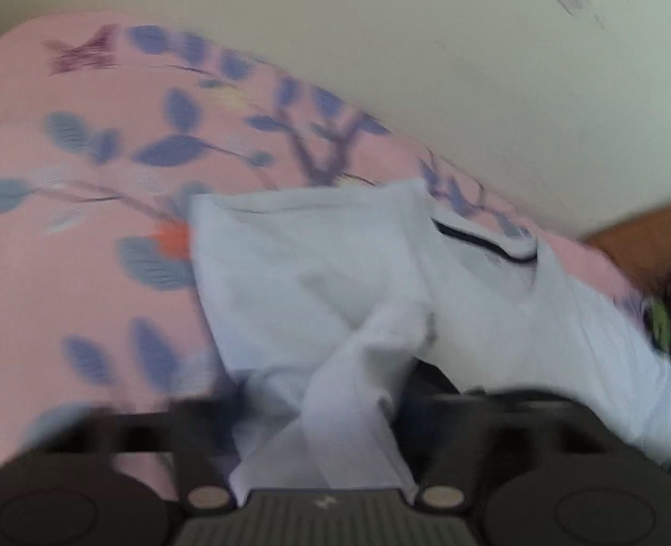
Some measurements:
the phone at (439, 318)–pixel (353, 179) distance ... not in this picture
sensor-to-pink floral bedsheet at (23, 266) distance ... 5.7 in
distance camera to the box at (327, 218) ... no box in view
